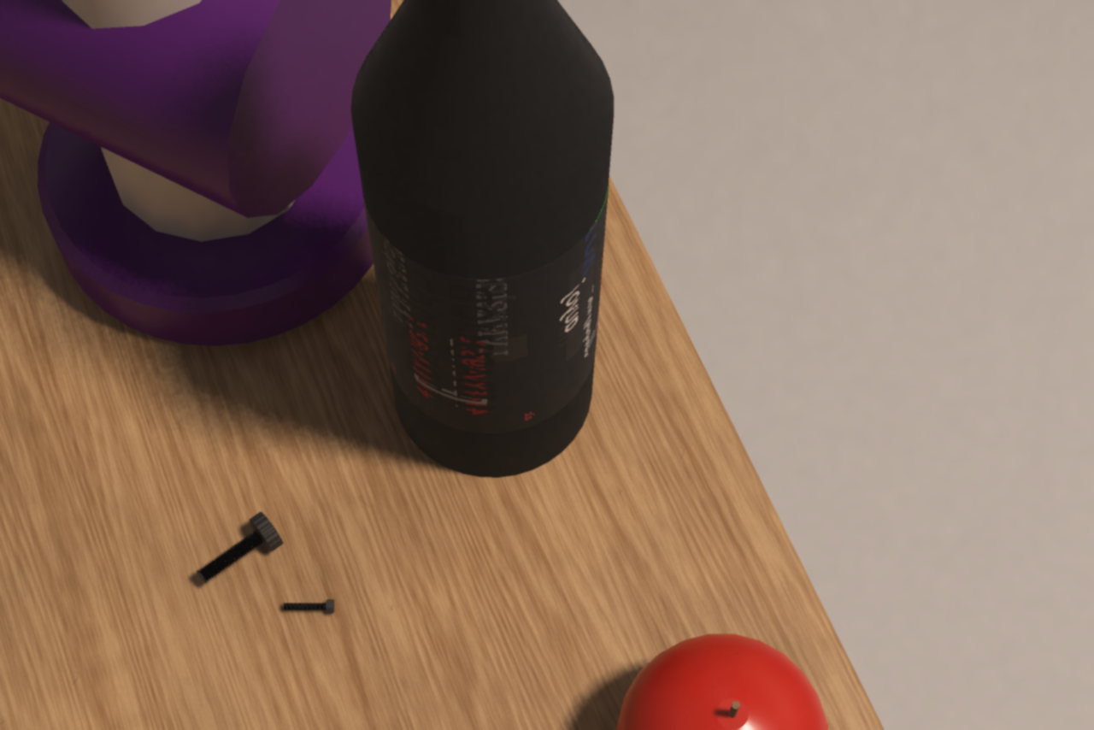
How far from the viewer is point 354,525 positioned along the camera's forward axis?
646 millimetres

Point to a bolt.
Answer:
[311, 606]

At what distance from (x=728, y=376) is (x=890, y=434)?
15.6cm

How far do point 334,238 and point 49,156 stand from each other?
0.117 m

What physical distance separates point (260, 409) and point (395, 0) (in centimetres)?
19.9

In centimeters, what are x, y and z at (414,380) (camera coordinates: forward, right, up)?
(60.5, -4.6, -0.5)

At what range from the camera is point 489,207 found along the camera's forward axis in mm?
487

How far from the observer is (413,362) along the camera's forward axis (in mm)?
592

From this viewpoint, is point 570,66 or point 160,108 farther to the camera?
point 160,108

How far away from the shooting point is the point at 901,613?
1.525 m

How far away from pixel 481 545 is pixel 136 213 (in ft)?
0.594

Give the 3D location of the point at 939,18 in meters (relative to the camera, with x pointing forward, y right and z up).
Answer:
(1.815, 0.406, 0.358)

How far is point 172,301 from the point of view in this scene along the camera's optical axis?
0.650 meters

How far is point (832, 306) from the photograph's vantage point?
166.1 cm

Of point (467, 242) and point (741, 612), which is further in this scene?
point (741, 612)

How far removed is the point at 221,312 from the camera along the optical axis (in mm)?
652

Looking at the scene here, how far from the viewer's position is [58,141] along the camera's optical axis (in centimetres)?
67.9

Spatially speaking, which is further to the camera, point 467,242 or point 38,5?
point 38,5
